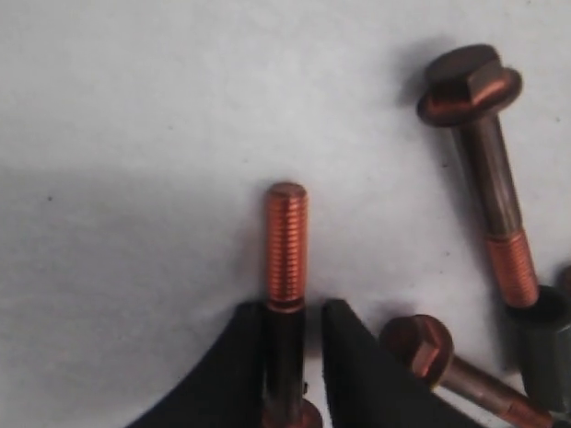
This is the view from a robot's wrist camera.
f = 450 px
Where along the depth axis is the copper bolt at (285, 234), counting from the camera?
About 100 millimeters from the camera.

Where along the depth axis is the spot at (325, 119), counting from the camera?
About 99 millimeters from the camera.

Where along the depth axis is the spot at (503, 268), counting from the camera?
About 115 millimeters from the camera.

